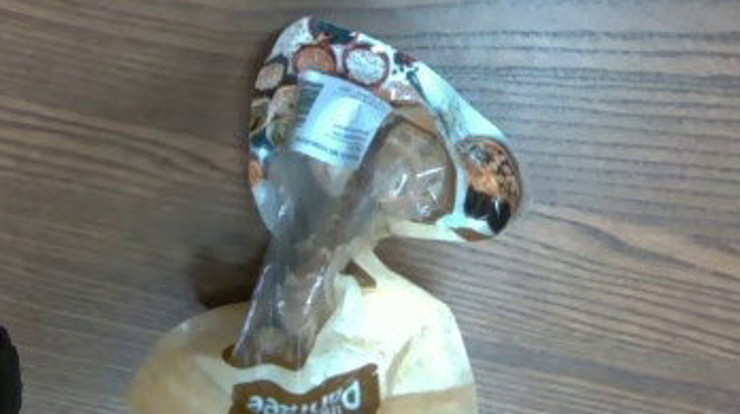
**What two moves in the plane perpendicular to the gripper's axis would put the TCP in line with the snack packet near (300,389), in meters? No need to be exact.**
To line the gripper up with the snack packet near (300,389) in its own frame, it should move 0.03 meters to the left and 0.16 meters down.

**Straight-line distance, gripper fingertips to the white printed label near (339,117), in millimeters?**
198 millimeters from the fingertips.

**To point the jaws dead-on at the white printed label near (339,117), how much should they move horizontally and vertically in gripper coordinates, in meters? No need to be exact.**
It's 0.01 meters to the left and 0.05 meters down in the gripper's frame.

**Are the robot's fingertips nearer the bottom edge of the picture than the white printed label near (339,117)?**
Yes.

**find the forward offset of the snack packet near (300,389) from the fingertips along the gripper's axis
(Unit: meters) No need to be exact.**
Estimated 0.14 meters.

